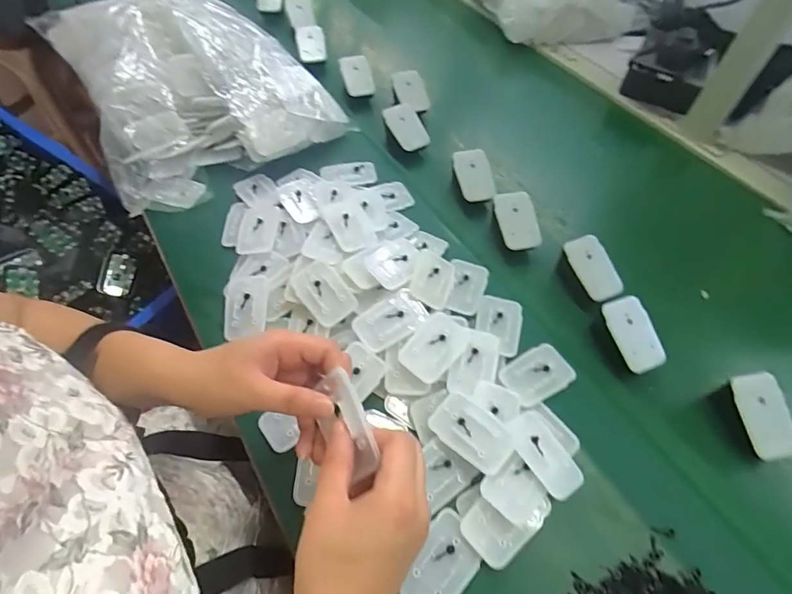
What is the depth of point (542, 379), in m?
0.41
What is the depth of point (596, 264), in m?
0.46
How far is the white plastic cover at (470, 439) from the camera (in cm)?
36.6
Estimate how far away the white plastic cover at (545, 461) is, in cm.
36.9
